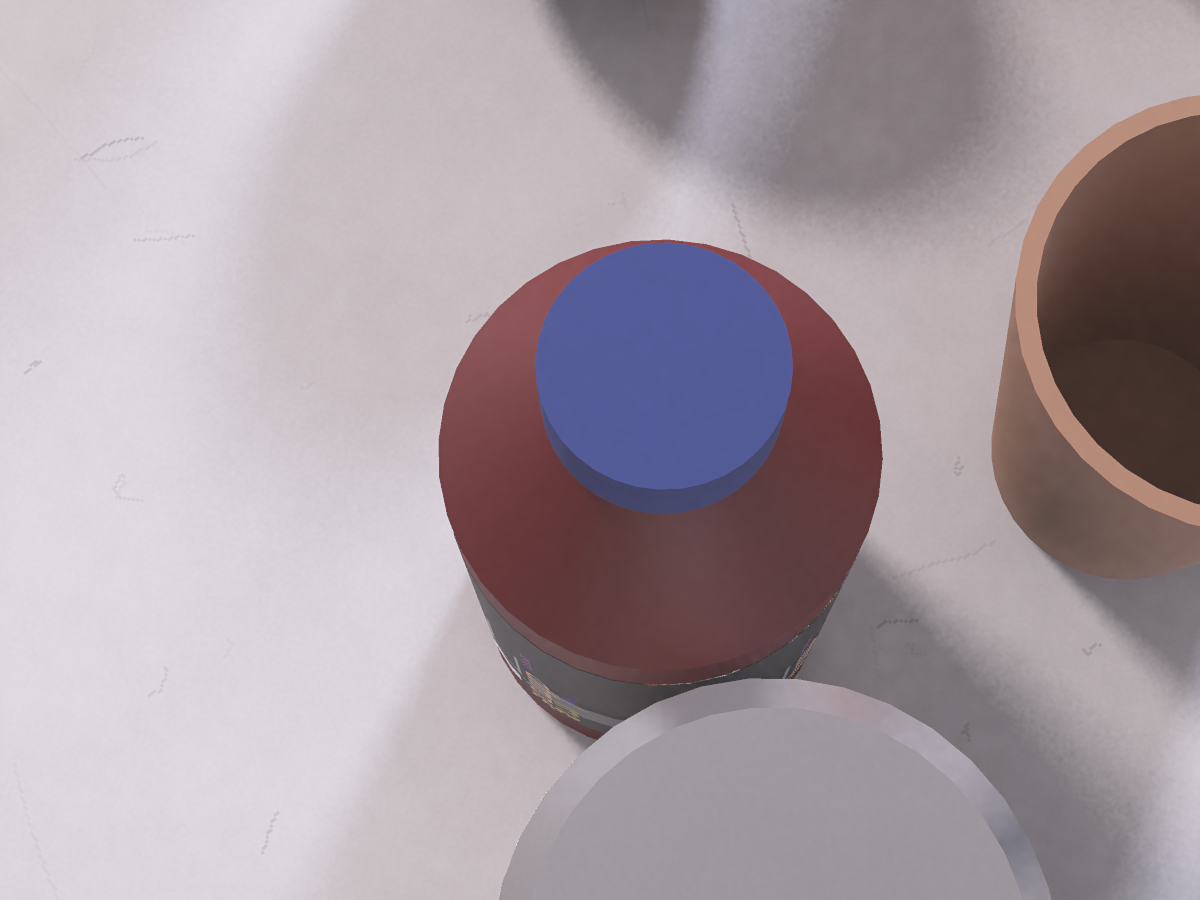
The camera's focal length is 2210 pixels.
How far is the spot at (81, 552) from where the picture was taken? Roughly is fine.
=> 15 inches.
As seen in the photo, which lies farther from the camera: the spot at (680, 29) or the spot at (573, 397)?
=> The spot at (680, 29).
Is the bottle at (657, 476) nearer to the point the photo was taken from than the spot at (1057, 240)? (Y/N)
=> Y.
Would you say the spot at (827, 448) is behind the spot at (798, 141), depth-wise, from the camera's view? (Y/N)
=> N.
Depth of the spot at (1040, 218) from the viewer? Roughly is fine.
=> 12 inches.
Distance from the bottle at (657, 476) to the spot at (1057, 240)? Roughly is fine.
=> 4 inches.
